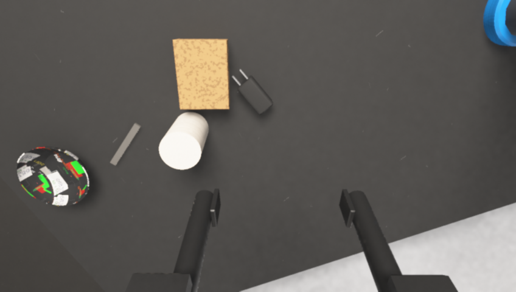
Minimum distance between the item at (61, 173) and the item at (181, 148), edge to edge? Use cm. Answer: 13.1
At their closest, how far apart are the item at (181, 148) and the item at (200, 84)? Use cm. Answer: 1.3
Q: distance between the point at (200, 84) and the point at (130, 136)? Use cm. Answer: 13.9
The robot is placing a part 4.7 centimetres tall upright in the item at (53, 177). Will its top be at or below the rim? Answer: No
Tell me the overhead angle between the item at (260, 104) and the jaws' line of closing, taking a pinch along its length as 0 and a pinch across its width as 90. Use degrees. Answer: 51
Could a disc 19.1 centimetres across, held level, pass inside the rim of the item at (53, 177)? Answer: No
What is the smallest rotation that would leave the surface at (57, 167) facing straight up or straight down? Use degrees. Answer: 0
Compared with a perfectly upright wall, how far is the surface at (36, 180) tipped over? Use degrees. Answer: 41
